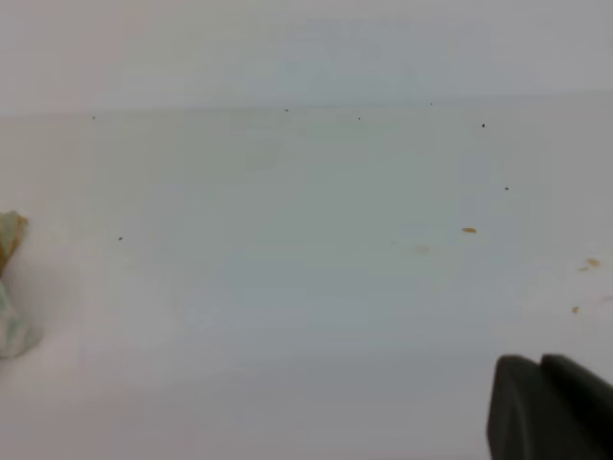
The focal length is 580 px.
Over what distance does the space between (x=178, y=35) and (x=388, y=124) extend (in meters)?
0.171

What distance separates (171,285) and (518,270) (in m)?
0.204

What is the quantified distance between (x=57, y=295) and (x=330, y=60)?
10.30 inches

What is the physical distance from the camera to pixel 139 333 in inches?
12.52

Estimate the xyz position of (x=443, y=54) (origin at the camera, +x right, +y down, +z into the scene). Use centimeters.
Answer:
(11.3, -14.7, 44.9)

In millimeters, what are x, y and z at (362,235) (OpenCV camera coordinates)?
(42, -7, 365)

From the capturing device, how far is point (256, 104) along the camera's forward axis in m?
0.459

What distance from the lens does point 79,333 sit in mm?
319

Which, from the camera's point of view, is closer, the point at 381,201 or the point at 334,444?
the point at 334,444

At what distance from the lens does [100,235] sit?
36.8 cm

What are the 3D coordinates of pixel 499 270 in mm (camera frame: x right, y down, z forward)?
(120, 14, 345)

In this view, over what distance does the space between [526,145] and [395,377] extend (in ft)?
0.721

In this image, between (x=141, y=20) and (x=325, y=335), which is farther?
(x=141, y=20)

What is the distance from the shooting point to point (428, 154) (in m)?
0.417

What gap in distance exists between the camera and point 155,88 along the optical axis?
0.453 metres

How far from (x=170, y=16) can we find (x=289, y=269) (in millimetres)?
221

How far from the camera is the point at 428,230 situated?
36.7 cm

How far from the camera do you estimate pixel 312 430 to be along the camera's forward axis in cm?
27.9

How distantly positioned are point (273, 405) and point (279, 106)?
0.835 feet

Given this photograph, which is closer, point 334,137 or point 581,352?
point 581,352

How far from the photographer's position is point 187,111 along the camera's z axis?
1.503 feet
